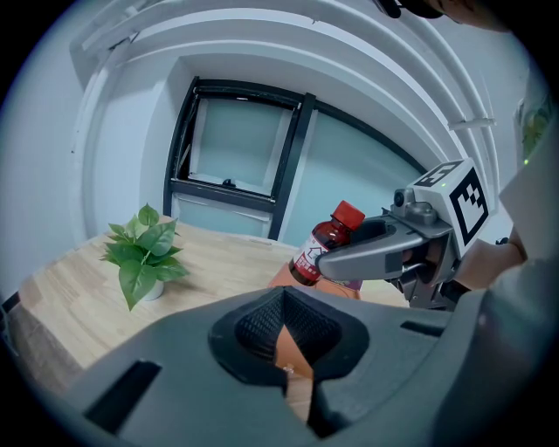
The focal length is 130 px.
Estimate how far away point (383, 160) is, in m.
0.989
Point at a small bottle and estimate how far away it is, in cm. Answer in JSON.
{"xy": [330, 235], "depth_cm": 12.8}
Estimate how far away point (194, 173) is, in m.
1.016
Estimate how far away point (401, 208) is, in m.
0.123
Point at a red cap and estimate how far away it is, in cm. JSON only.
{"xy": [346, 213], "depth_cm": 12.1}
